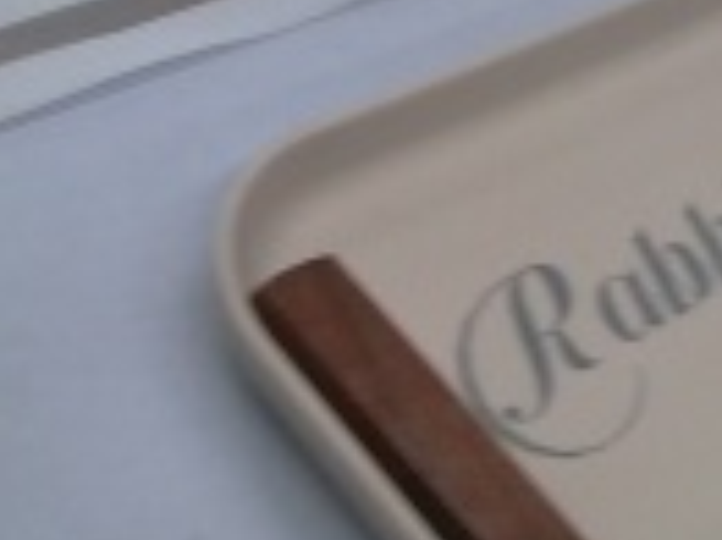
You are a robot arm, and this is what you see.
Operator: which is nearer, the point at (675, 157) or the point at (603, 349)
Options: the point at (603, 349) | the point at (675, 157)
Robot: the point at (603, 349)
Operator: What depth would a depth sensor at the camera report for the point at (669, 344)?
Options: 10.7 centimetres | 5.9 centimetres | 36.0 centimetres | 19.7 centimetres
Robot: 19.7 centimetres
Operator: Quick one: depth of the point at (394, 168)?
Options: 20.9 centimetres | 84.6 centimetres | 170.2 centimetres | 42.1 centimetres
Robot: 20.9 centimetres
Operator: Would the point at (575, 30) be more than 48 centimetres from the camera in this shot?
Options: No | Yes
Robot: No
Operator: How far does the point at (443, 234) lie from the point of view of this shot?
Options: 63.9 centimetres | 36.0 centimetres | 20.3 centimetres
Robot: 20.3 centimetres
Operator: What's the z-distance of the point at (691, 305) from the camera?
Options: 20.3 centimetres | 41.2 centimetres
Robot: 20.3 centimetres
